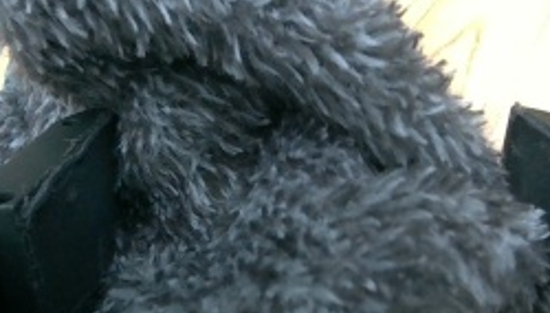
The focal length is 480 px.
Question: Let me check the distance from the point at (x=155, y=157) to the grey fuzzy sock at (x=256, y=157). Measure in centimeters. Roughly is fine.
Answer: 2 centimeters

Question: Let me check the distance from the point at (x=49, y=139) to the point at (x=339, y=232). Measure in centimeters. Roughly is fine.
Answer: 5 centimeters

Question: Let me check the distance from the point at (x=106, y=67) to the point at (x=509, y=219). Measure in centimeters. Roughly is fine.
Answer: 7 centimeters

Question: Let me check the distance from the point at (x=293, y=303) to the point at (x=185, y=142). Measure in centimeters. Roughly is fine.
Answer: 4 centimeters

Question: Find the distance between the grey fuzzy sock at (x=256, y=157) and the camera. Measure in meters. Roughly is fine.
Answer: 0.09 meters

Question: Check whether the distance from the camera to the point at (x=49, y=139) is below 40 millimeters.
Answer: no

